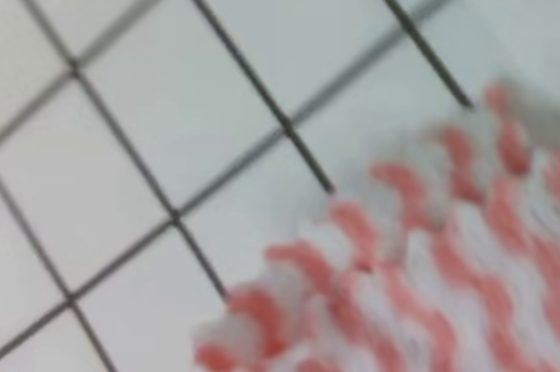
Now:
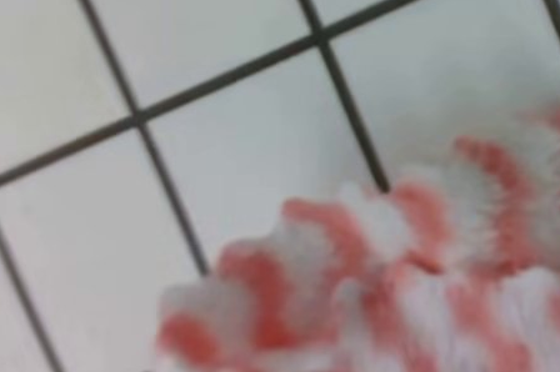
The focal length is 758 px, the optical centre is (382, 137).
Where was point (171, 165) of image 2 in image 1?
[203, 245]
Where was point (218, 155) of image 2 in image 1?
[234, 229]
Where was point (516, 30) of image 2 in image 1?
[418, 88]
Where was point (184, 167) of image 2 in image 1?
[212, 245]
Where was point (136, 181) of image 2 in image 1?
[181, 263]
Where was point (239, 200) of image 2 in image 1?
[255, 259]
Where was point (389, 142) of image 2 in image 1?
[351, 190]
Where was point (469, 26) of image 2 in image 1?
[385, 93]
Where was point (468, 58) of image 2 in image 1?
[390, 115]
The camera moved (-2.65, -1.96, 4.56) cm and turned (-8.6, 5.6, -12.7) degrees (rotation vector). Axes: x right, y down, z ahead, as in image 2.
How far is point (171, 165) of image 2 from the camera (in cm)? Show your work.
Match in image 1: (203, 245)
Lens distortion: small
With the camera's turn undone = (203, 245) rotated by (8.6, -5.6, 12.7) degrees = (117, 82)
Shift in y = 82 − 165 = -83 px
Pixels from centre = 82 − 137 = -55 px
Depth = (focal length × move down − pixels from centre × move ahead) ÷ shift = (758 × (-1.96) − (-55) × 4.56) ÷ (-83) = (-1485.68 − (-250.8)) ÷ (-83) = -1234.88 ÷ (-83) = 14.9 cm
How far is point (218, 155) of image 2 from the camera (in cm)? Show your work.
Match in image 1: (234, 229)
Lens distortion: small
With the camera's turn undone = (234, 229) rotated by (8.6, -5.6, 12.7) degrees = (152, 73)
Shift in y = 73 − 155 = -82 px
Pixels from centre = 73 − 137 = -64 px
Depth = (focal length × move down − pixels from centre × move ahead) ÷ shift = (758 × (-1.96) − (-64) × 4.56) ÷ (-82) = (-1485.68 − (-291.84)) ÷ (-82) = -1193.84 ÷ (-82) = 14.6 cm
